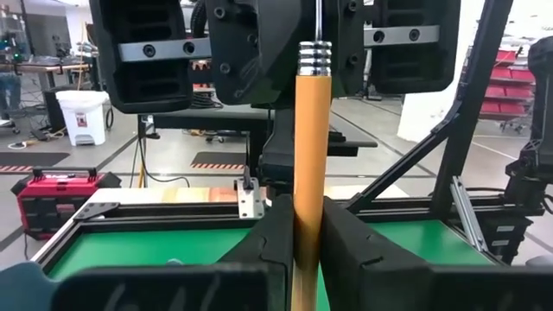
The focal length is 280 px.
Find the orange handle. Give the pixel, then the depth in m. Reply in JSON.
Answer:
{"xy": [308, 173], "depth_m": 0.086}

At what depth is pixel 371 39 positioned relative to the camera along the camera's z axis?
0.485ft

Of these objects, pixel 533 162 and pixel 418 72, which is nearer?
pixel 418 72

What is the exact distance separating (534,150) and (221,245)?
0.724 meters

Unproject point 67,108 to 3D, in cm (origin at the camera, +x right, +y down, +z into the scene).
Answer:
(-241.2, -56.9, 316.3)

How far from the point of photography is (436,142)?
556 mm

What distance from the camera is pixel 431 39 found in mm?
151

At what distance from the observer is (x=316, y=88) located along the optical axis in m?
0.079

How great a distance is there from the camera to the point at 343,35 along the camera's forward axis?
0.129m

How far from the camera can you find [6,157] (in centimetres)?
287.9

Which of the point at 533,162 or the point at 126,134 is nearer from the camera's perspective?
the point at 533,162

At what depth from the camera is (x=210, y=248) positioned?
0.478m

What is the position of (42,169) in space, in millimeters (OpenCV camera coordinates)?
(-1459, 71, 1709)

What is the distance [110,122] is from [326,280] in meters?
4.667

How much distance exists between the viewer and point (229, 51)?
0.417ft

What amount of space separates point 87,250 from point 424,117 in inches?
170.33

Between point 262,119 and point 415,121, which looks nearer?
point 262,119

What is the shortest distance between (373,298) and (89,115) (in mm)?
3959
